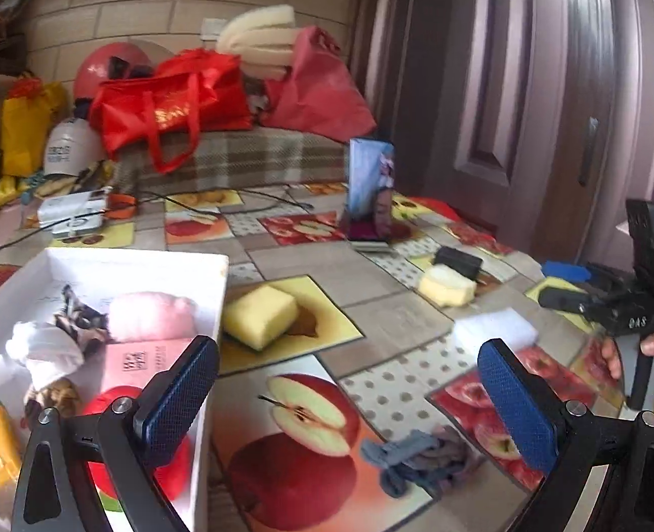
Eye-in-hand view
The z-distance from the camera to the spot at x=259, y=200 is 61 cm.
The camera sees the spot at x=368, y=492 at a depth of 15 cm.
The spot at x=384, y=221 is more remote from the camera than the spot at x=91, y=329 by 28 cm.
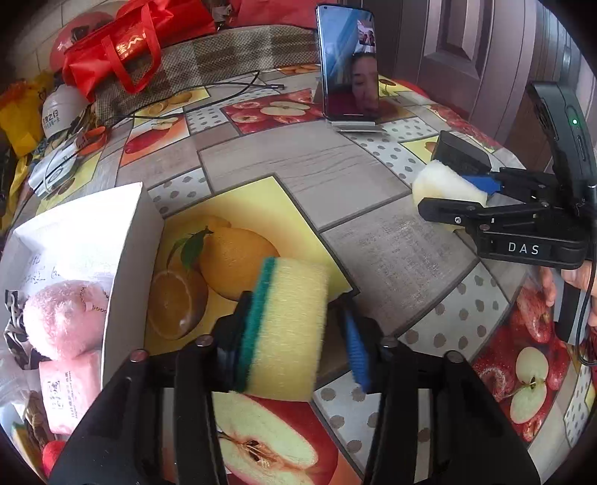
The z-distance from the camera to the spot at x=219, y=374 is 7 cm.
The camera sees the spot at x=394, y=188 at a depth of 18 cm.
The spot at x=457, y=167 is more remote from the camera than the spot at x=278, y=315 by 9 cm.
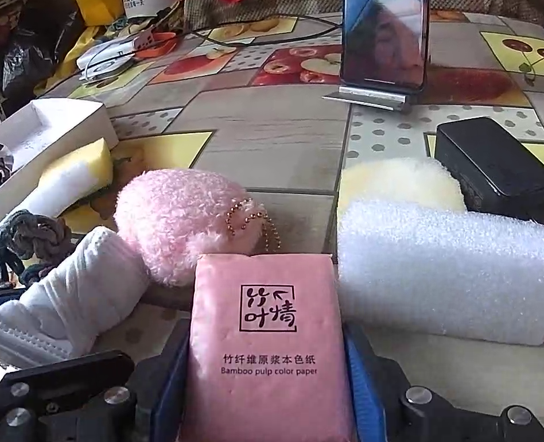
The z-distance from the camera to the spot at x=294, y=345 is 10 cm.
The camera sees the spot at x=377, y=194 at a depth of 15 cm.
